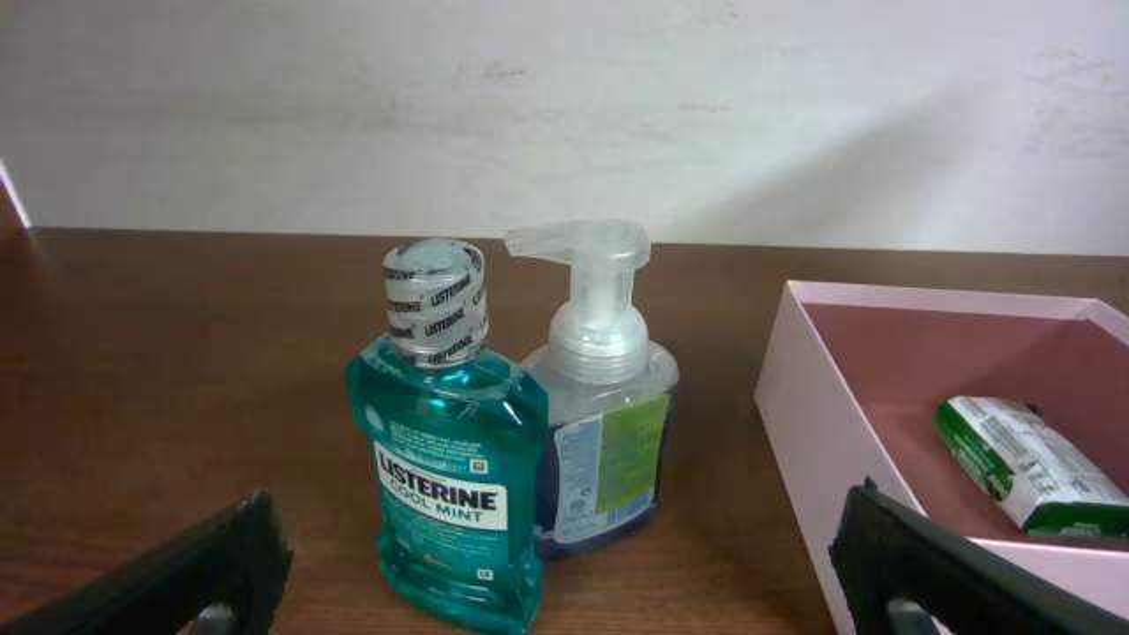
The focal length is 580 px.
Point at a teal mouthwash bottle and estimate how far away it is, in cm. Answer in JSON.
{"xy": [448, 403], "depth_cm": 18.6}
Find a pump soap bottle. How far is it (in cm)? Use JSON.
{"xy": [605, 373], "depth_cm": 23.1}
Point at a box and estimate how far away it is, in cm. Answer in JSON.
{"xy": [879, 350], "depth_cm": 36.7}
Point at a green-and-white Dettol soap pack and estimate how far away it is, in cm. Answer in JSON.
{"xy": [1052, 491], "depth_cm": 29.1}
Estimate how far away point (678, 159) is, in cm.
58.6
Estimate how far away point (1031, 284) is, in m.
0.566
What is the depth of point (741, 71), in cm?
54.4
